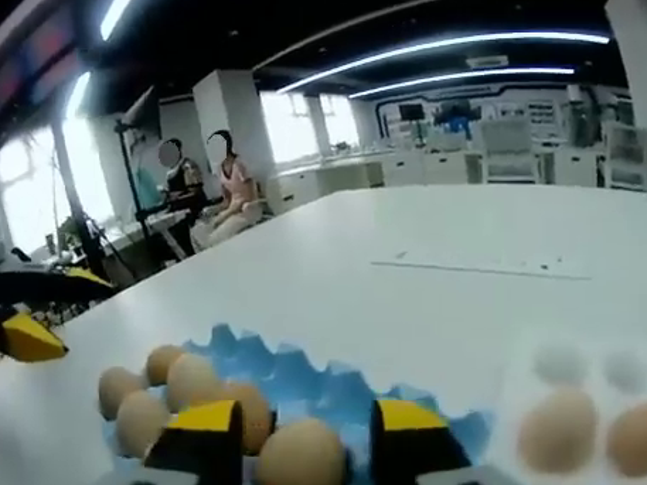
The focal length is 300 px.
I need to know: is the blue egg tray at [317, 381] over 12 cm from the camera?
Yes
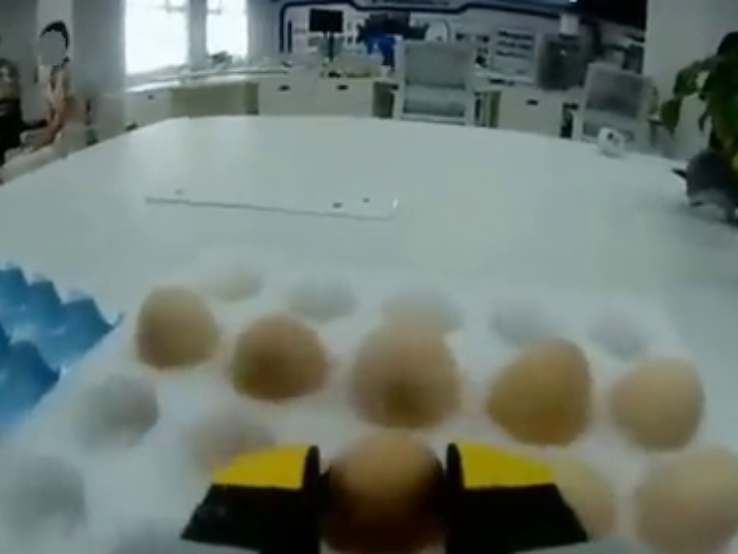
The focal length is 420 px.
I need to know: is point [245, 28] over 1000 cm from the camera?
No
